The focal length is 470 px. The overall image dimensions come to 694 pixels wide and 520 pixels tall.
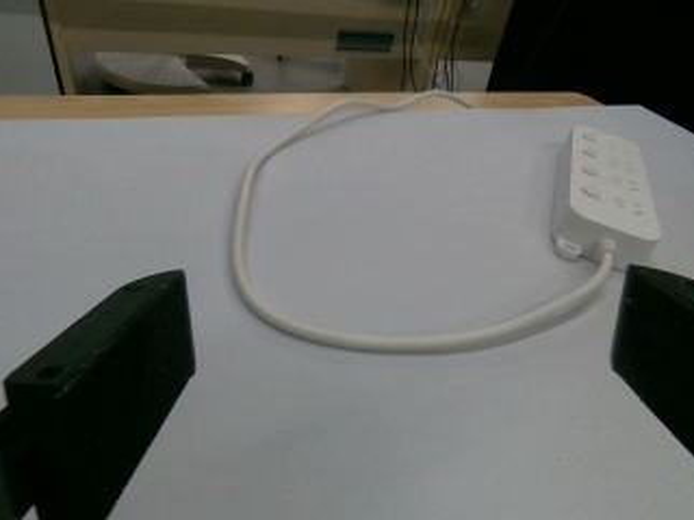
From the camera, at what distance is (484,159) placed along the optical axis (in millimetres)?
451

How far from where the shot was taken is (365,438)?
0.210 metres

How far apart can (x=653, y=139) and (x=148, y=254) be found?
1.972ft

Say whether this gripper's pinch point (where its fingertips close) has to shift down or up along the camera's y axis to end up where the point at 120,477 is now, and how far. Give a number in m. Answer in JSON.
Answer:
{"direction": "down", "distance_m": 0.026}

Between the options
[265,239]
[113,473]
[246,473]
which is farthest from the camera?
[265,239]

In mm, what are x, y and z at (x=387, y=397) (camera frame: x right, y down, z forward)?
(20, 67, 228)

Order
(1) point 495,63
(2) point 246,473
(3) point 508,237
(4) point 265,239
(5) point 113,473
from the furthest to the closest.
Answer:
(1) point 495,63
(3) point 508,237
(4) point 265,239
(2) point 246,473
(5) point 113,473

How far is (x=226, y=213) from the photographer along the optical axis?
1.055 feet

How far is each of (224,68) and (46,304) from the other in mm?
2043

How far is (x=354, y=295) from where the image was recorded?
0.916 feet

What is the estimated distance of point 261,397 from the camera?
218 mm

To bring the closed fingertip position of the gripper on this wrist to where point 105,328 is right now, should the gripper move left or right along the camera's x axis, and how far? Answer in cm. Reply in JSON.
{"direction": "left", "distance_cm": 4.9}

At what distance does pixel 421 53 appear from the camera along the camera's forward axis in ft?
5.336

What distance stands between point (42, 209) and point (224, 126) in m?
0.173

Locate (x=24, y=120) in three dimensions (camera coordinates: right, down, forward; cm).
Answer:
(-25.6, -11.1, 37.5)

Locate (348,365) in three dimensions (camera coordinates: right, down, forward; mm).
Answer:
(1, 53, 239)

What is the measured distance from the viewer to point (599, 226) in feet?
1.080

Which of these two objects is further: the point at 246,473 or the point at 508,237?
the point at 508,237

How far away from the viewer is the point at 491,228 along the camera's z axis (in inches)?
14.16

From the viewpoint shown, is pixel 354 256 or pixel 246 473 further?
pixel 354 256

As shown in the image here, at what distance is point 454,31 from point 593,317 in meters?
1.564

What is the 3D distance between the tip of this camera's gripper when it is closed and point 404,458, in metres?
0.122

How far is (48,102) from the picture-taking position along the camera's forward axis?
43.9 centimetres

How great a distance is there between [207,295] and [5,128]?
24.2 centimetres

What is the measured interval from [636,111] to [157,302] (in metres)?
0.761

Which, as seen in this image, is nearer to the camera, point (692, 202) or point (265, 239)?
point (265, 239)

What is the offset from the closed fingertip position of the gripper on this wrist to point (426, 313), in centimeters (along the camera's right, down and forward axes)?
(3.5, 2.4, 16.4)
